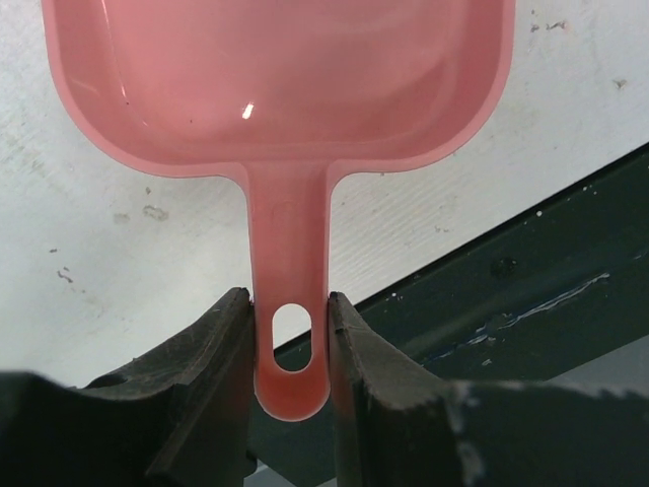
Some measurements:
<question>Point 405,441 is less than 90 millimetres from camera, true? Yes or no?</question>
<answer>Yes.</answer>
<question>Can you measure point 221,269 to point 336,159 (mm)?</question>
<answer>117 millimetres.</answer>
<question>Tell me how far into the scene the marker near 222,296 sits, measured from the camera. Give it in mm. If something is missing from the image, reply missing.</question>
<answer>missing</answer>
